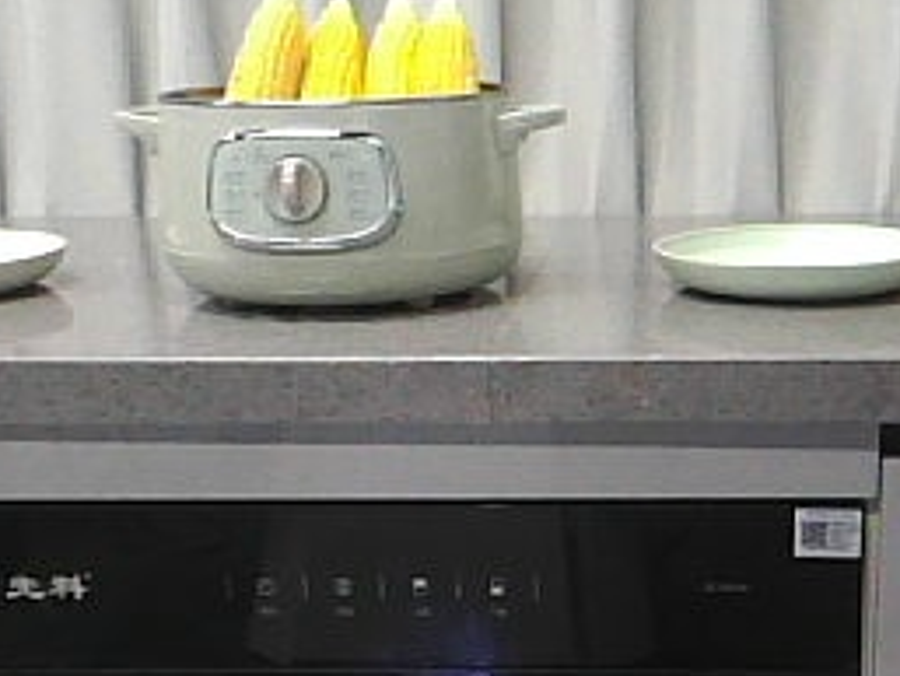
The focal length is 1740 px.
Is the gripper opening of 0.091 m wide enough to fit around the pot seen at (292, 201)? Answer yes or no. no
left or right: which way should the pot seen at (292, 201) move to be centred horizontally in the shot? right
